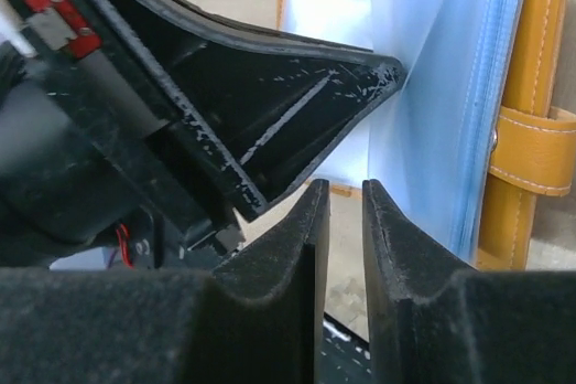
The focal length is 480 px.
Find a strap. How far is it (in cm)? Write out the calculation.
Location: (534, 155)
Edge pixels: (498, 141), (575, 156)
Size in the image = sqrt((575 - 498)^2 + (156 - 141)^2) = 78 px
Actual size: about 2.2 cm
Depth = focal length * actual size / size in the image = 480 * 2.2 / 78 = 13.5 cm
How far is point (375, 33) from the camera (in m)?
0.209
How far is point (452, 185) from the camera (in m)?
0.161
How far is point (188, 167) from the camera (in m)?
0.157
